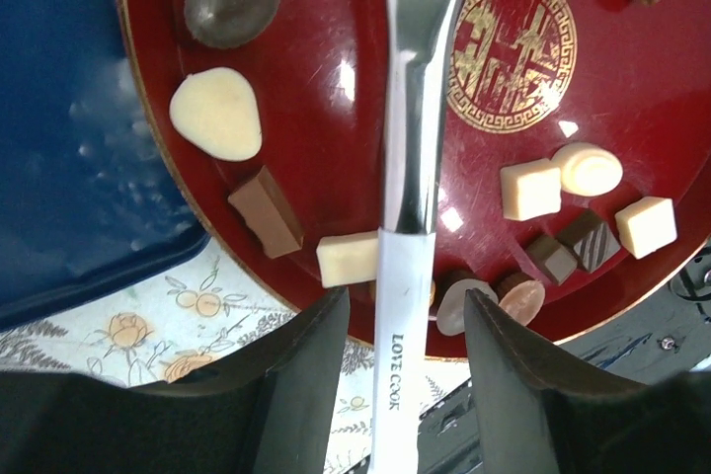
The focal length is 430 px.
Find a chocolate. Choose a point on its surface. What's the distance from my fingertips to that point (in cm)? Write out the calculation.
Where the fingertips would meet: at (406, 295), depth: about 14.9 cm
Chocolate: at (258, 199), depth: about 17.3 cm
Forward = object depth - fingertip depth = 17.3 - 14.9 = 2.4 cm
Right of the fingertips: about -6.1 cm
Down from the fingertips: about -3.6 cm
Straight-line distance = sqrt(forward^2 + right^2 + down^2) = sqrt(2.4^2 + (-6.1)^2 + (-3.6)^2) = 7.5 cm
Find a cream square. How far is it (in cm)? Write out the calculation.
Pixel: (531, 180)
Edges: (502, 193), (560, 186)
Size in the image = sqrt((560 - 502)^2 + (193 - 186)^2) = 58 px
True size: about 2.9 cm
Distance = focal length * true size / size in the image = 430 * 2.9 / 58 = 21.5 cm
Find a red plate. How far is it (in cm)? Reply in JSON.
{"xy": [662, 81], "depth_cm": 21.9}
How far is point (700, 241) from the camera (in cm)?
23.6
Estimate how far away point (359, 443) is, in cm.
26.2
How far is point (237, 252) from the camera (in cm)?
17.4
